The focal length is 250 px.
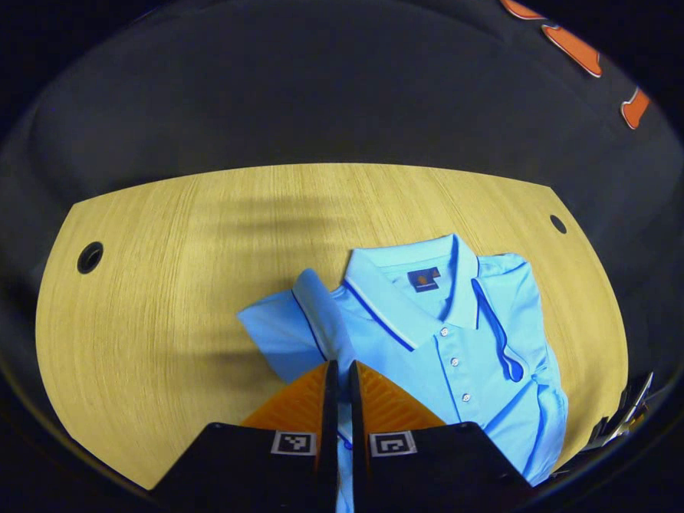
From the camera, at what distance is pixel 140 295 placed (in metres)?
0.201

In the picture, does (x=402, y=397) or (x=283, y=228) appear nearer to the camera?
(x=402, y=397)

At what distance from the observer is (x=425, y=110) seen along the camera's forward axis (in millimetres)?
253

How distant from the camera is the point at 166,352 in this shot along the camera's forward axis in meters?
0.176

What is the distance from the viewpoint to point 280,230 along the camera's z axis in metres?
0.273

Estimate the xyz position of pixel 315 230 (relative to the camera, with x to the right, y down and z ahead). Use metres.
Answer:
(-0.030, -0.034, 0.280)

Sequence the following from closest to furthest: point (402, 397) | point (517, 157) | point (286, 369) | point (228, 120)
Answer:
point (402, 397)
point (286, 369)
point (228, 120)
point (517, 157)

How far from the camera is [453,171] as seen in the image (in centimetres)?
39.1

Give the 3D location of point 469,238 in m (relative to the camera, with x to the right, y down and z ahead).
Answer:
(0.176, -0.028, 0.306)

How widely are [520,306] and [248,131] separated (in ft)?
1.394

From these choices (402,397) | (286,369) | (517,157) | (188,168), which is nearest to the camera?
(402,397)

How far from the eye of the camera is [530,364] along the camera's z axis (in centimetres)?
19.7

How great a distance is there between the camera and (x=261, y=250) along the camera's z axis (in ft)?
0.839

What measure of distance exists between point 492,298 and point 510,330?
50mm

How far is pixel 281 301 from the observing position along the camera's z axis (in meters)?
0.209

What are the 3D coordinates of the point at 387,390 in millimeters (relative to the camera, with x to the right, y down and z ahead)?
(22, 72, 99)

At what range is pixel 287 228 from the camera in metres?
0.277

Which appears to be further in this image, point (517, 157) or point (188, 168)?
point (517, 157)

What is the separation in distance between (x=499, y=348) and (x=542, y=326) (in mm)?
86

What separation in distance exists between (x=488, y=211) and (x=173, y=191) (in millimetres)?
494

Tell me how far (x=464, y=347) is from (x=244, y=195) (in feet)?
1.095

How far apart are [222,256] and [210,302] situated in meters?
0.060

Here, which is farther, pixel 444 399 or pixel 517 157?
pixel 517 157
